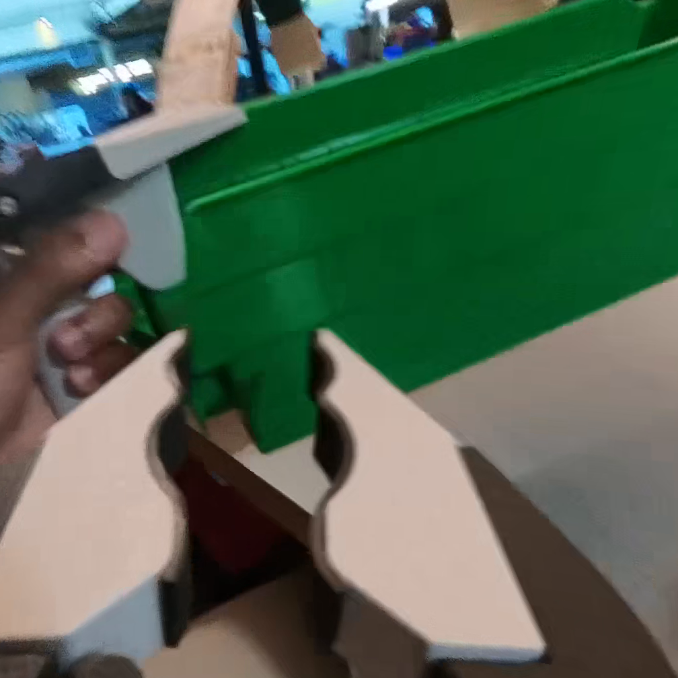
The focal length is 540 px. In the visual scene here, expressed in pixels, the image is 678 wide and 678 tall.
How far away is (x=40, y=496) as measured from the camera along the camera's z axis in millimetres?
74

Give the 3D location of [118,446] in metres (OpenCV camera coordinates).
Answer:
(-0.038, 0.018, 0.086)

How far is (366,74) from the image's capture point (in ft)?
0.825

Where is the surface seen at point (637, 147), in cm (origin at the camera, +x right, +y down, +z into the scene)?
(9.8, -6.4, 21.0)

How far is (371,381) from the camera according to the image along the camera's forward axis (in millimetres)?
114

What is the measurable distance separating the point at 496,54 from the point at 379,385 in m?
0.227

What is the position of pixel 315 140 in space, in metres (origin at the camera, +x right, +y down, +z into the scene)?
(-0.013, -0.087, 0.250)

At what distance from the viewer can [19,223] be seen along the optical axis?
0.169 meters

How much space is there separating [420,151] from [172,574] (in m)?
0.139

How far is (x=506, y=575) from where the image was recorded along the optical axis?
7.3 cm

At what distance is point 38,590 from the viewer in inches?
2.39

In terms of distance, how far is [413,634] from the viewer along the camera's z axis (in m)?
0.065

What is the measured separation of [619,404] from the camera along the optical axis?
12.75 inches

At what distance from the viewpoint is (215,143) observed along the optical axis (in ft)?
0.746
